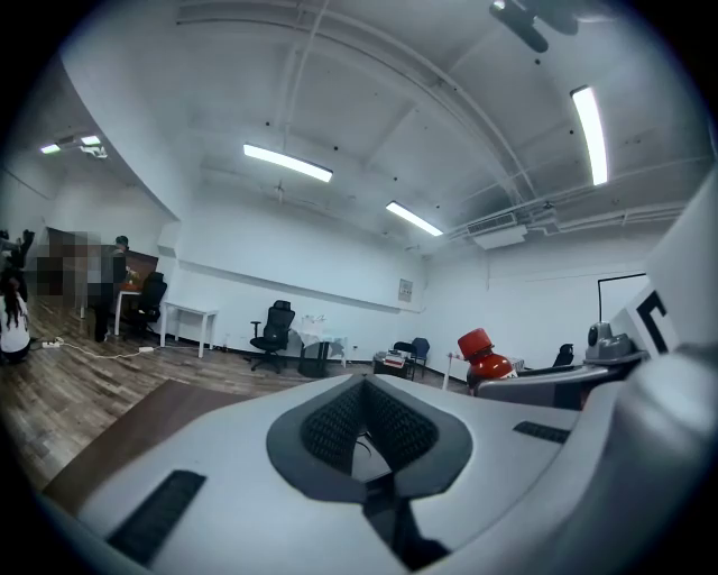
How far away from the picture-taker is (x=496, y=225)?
248.6cm

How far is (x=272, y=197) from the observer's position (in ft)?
10.232

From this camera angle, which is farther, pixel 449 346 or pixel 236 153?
pixel 449 346

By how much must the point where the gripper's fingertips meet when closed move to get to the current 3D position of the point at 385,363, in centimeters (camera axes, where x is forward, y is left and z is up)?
(234.0, -34.2, -108.3)

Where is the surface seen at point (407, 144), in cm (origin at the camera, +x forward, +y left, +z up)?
(200.2, -66.7, 213.0)

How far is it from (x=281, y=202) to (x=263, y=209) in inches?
15.82

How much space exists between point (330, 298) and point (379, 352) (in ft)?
6.127

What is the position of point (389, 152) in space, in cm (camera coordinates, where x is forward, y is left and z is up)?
(218.7, -42.4, 211.8)

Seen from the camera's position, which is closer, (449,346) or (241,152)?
(241,152)

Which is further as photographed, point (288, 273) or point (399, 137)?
point (288, 273)

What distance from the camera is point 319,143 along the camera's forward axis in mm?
2105

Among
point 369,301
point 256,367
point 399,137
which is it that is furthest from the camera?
point 369,301

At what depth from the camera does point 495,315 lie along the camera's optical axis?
3024mm

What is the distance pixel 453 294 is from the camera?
400.4 cm

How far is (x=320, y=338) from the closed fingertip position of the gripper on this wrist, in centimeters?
259.8

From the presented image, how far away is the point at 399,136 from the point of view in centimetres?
189.8

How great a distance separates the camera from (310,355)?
336.9 cm

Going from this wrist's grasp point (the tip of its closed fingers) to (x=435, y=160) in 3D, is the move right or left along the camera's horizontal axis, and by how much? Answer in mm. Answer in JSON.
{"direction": "right", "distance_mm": 1140}

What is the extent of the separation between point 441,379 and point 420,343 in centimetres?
99.3

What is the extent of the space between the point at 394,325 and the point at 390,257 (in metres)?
1.800

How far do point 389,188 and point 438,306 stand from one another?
315.8cm

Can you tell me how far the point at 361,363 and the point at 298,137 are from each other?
467.5cm

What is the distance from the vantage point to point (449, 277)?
13.863 feet

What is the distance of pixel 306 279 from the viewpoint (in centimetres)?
343.7

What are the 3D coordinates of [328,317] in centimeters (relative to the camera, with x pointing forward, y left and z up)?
(364.8, 75.2, -62.4)

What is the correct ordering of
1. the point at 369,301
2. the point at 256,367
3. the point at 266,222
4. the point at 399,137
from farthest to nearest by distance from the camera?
the point at 369,301
the point at 266,222
the point at 256,367
the point at 399,137

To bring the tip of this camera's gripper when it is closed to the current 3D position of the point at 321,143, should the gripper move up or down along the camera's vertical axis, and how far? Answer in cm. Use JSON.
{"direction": "up", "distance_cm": 231.3}
